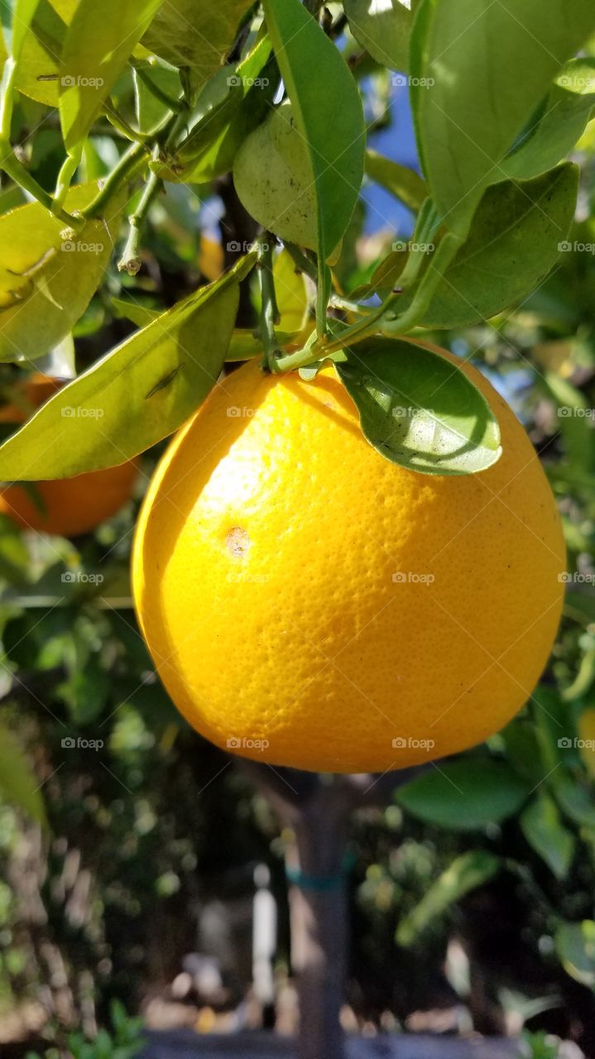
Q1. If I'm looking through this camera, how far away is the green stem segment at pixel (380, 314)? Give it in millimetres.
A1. 220 millimeters.

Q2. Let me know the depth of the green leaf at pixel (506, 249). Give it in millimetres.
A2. 237 millimeters.

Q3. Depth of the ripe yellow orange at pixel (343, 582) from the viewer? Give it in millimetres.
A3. 239 millimeters.

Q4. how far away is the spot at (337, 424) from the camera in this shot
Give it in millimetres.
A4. 246 millimeters.

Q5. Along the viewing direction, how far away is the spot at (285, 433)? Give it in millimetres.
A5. 245 millimeters.

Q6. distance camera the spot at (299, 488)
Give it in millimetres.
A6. 242 millimeters.

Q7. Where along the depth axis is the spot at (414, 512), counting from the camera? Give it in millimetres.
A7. 240 millimeters.

